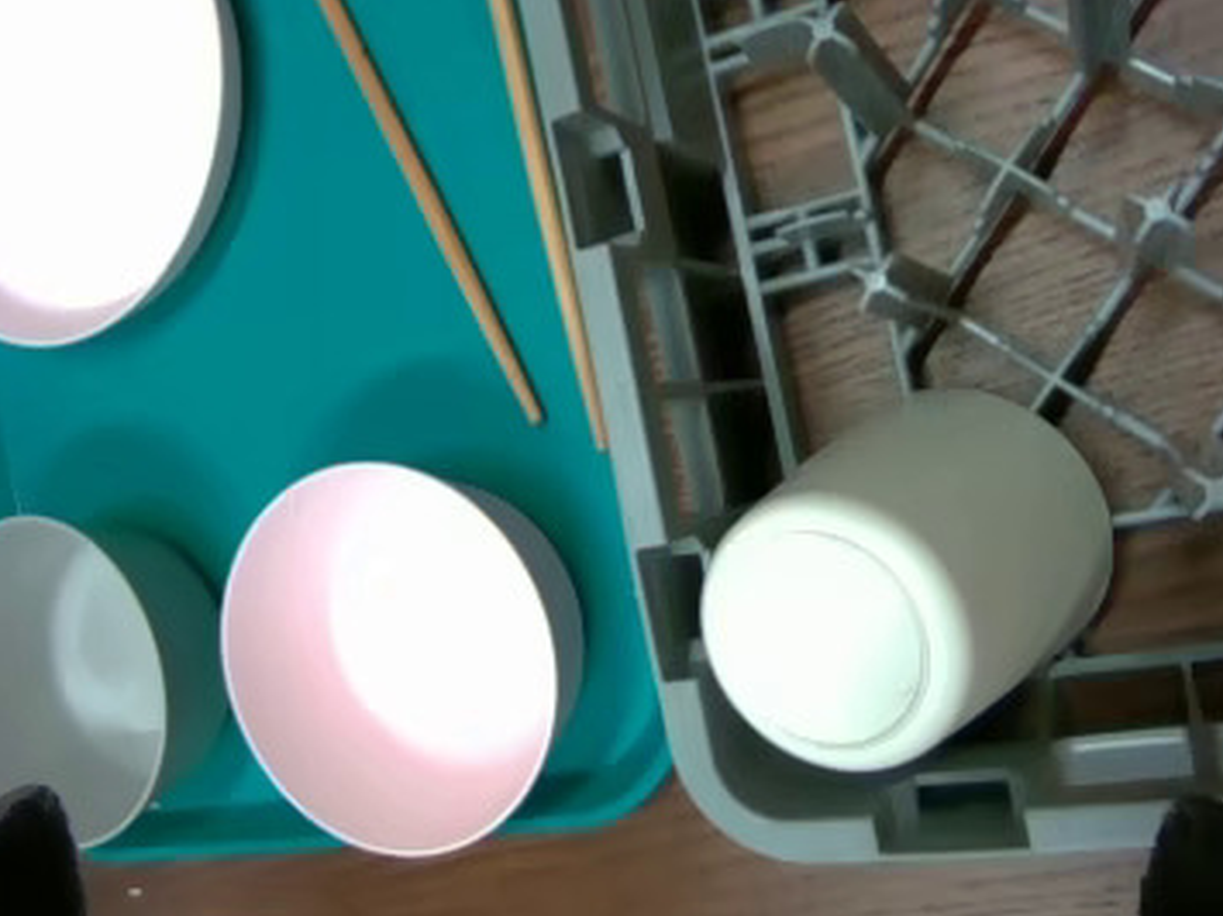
Working leftmost-first in the camera view, which should be grasped before the other, the chopstick at (466,277) or the white cup at (911,569)?
Answer: The chopstick
Suppose we store range-from-camera for the white cup at (911,569) and the chopstick at (466,277). Which gets the minimum of the two ranges, the white cup at (911,569) or the chopstick at (466,277)?
Answer: The white cup
Moving your eyes downward from the top of the picture, which do you hit first: the white cup at (911,569) or the chopstick at (466,277)?
Answer: The chopstick
A bar sliding in from the left side of the image would reach which one last, the chopstick at (466,277) or the white cup at (911,569)?
Answer: The white cup
Assuming they are the same real size, which would fill less of this camera's frame, the chopstick at (466,277) or the white cup at (911,569)?
Answer: The chopstick
